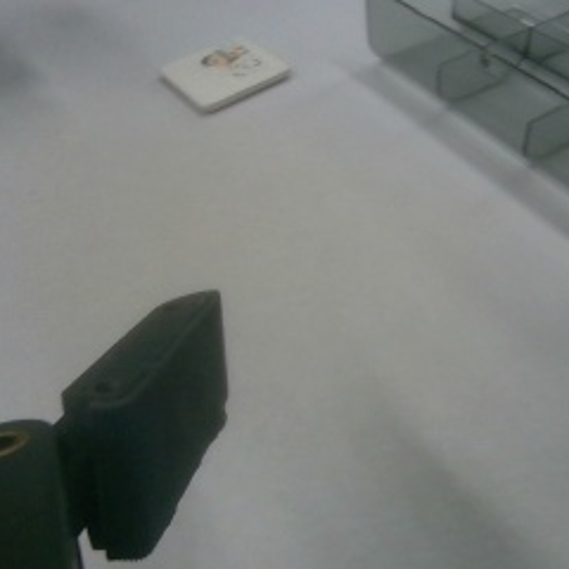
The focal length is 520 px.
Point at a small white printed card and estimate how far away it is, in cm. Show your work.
Pixel: (224, 74)
Endpoints: (179, 92), (274, 54)
Apparent span = sqrt((274 - 179)^2 + (92 - 54)^2) = 102 px
Physical span ≈ 5.9 cm
Distance = focal length * physical span / apparent span = 520 * 5.9 / 102 = 30.1 cm
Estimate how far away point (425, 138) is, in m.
0.25
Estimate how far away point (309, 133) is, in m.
0.26
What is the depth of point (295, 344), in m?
0.18
